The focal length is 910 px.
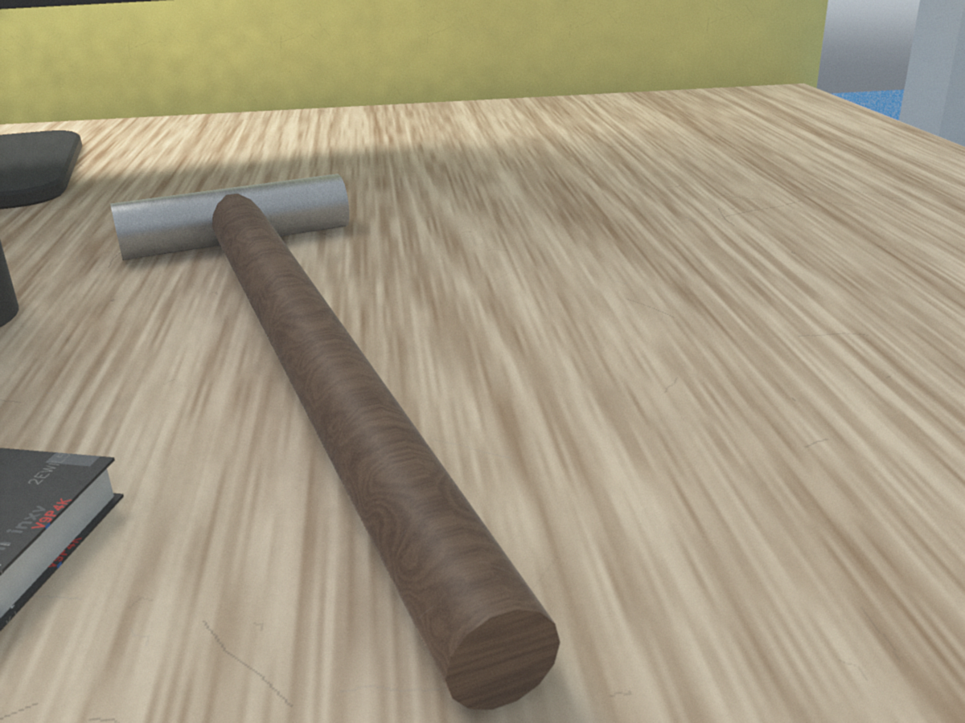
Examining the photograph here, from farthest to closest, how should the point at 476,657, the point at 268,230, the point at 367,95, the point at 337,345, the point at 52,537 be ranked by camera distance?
the point at 367,95
the point at 268,230
the point at 337,345
the point at 52,537
the point at 476,657

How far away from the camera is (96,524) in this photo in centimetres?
24.6

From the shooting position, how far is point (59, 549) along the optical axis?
0.23 meters

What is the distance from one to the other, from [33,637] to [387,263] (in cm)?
24.6

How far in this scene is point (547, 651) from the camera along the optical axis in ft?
0.61

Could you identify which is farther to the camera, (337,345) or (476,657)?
(337,345)

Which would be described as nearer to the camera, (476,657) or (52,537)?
(476,657)

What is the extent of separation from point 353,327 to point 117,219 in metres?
0.14

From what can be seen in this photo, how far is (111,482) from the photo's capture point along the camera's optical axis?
26.6cm

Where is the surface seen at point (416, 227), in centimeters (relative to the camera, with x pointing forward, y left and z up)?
(46.8, 3.4, 6.9)

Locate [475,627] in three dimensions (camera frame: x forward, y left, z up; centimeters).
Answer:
(17.4, 0.1, -5.1)

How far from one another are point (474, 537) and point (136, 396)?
0.17 metres

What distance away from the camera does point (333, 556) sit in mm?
233

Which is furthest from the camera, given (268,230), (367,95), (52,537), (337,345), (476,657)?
(367,95)

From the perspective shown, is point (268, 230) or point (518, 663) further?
point (268, 230)

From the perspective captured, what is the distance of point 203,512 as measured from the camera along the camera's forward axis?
25.1cm

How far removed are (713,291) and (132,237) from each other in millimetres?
264

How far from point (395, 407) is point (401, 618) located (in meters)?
0.06

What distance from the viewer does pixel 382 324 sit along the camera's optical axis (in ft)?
1.18

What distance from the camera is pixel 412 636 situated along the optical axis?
0.676 ft

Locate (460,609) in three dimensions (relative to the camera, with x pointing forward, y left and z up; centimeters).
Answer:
(17.9, 0.4, -4.9)

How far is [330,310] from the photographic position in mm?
323

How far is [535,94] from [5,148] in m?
0.41
